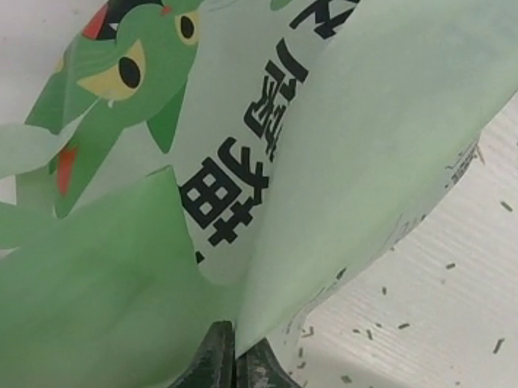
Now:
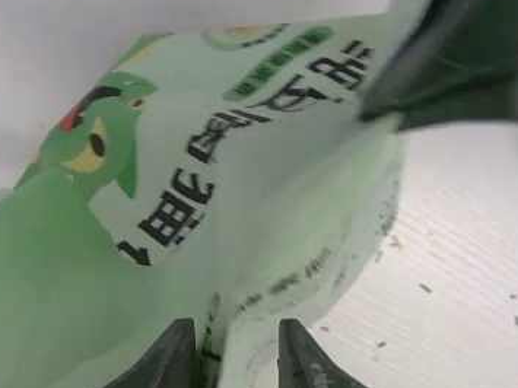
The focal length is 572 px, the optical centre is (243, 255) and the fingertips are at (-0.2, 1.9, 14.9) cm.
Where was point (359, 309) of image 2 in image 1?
[431, 229]
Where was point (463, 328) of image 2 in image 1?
out of view
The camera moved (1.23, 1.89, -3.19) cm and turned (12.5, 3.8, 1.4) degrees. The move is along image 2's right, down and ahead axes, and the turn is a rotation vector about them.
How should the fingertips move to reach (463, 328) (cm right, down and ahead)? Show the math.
In image 1: out of view, so can't triangulate
Estimated depth ≈ 35.8 cm
Right of the camera = (x - centre x) * depth / focal length = (463 - 243) * 35.8 / 572 = 13.8 cm
Down from the camera = (y - centre y) * depth / focal length = (328 - 255) * 35.8 / 572 = 4.6 cm
Offset = (right, down, depth) - fingertips = (13.8, 4.6, 35.8) - (-0.2, 1.9, 14.9) = (14.0, 2.7, 20.9) cm
If I closed now, would that point be between the fingertips? no
